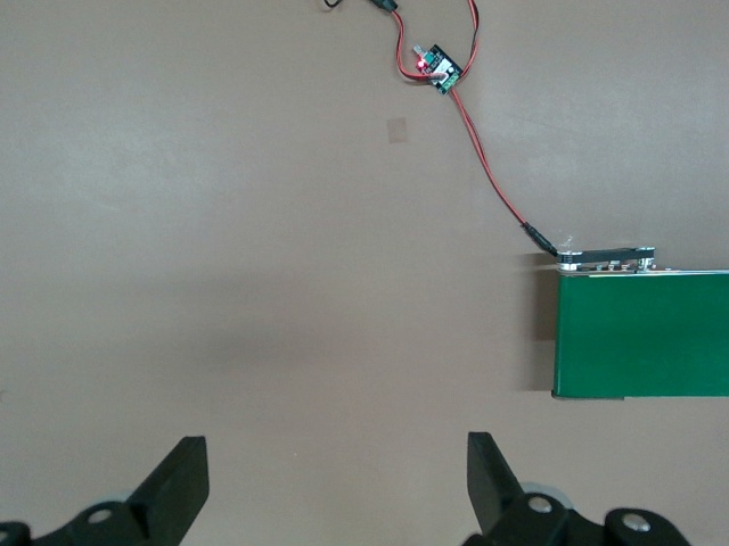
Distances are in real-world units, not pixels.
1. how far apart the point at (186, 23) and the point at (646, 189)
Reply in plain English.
~607 millimetres
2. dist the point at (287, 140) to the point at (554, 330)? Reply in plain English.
Approximately 427 millimetres.
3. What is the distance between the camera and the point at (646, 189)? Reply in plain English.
Somewhere near 544 millimetres.
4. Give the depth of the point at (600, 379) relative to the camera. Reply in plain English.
The camera is 518 millimetres from the point at (600, 379).
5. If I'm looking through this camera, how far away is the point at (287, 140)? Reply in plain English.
Roughly 561 millimetres.
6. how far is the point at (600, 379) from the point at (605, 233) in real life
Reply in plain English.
Estimated: 182 millimetres.
